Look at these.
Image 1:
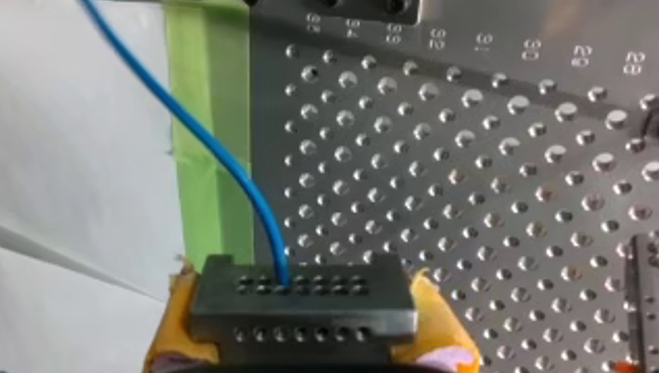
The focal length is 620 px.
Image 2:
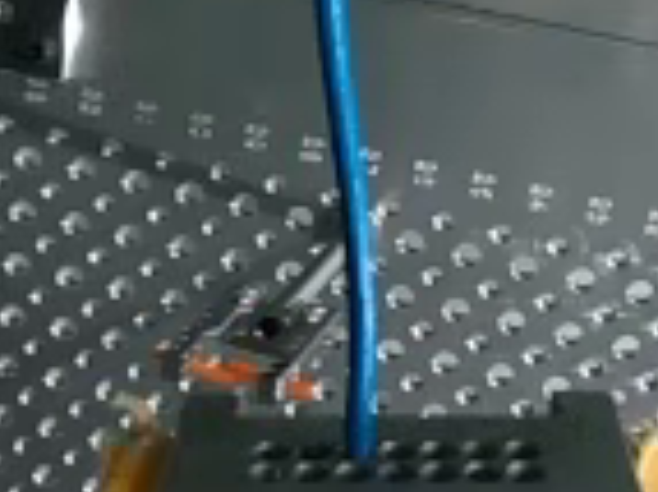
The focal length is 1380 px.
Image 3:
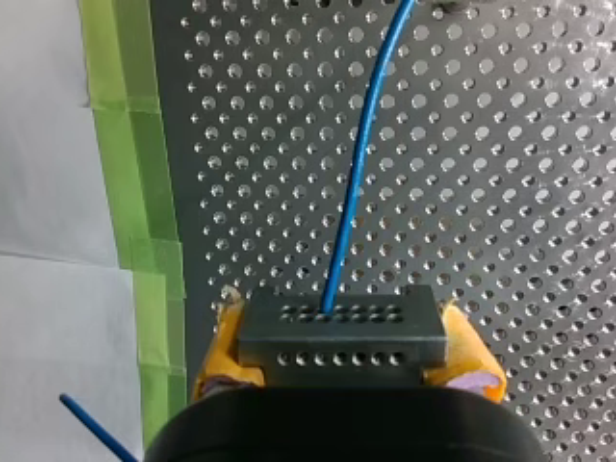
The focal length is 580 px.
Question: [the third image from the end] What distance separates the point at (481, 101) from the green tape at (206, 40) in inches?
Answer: 5.6 inches

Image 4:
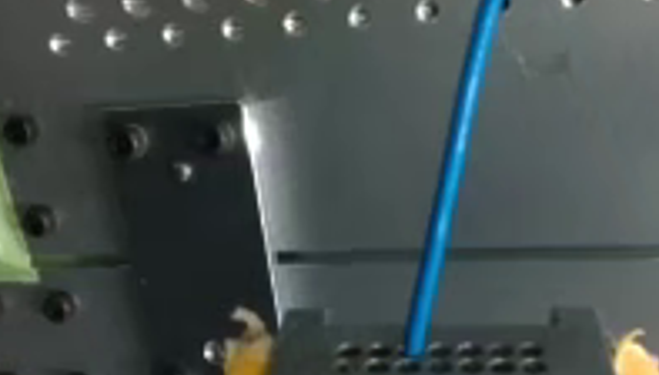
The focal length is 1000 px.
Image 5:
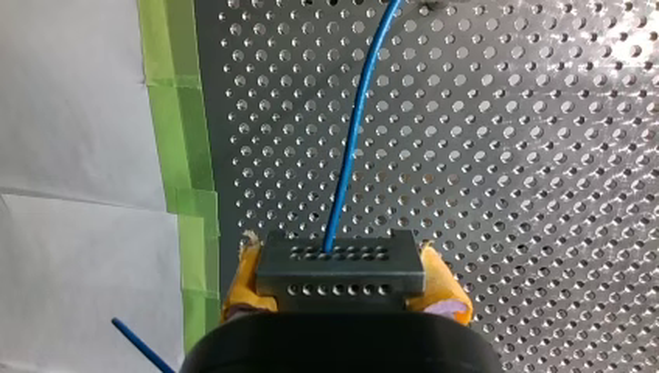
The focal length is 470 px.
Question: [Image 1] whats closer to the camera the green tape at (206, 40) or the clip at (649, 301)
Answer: the clip

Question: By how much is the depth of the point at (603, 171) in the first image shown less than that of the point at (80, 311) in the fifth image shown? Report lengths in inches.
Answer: 9.5 inches

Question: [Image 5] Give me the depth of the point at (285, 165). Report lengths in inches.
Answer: 16.3 inches

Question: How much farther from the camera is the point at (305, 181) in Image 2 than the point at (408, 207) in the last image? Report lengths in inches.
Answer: 2.9 inches

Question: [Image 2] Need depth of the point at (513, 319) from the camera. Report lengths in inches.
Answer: 18.9 inches

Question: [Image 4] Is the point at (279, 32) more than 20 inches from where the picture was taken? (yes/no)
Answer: no

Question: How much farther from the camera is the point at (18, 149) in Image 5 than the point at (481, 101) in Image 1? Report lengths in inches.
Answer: 6.8 inches

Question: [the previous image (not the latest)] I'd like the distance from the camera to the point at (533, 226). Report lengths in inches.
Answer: 11.0 inches

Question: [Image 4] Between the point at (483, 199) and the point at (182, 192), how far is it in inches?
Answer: 3.7 inches

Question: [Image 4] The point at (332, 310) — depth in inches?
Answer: 12.2 inches

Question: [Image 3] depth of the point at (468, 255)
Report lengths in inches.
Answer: 15.4 inches

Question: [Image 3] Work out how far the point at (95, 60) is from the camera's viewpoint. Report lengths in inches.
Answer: 15.9 inches

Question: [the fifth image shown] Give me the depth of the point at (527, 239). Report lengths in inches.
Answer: 15.7 inches

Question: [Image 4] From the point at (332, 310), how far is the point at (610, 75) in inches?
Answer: 4.4 inches

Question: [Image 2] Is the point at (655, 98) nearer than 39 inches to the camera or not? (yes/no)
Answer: yes

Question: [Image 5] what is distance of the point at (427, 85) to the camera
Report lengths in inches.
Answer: 14.6 inches

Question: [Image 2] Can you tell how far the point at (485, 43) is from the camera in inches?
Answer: 18.0 inches

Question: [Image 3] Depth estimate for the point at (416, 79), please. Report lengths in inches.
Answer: 14.3 inches

